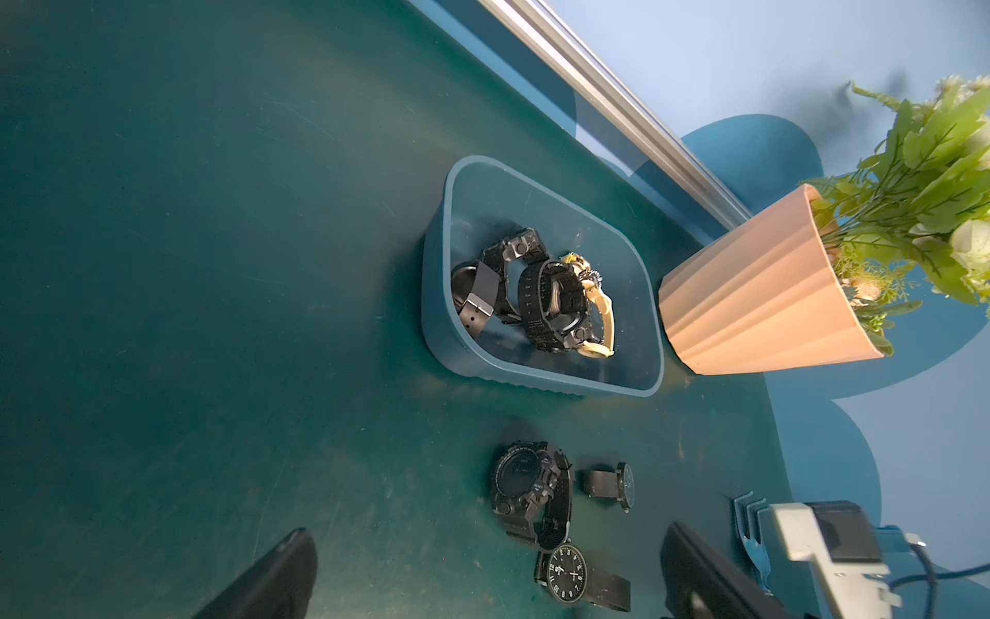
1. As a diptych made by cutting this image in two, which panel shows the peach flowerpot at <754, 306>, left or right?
Right.
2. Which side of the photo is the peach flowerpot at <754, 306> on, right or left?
Right.
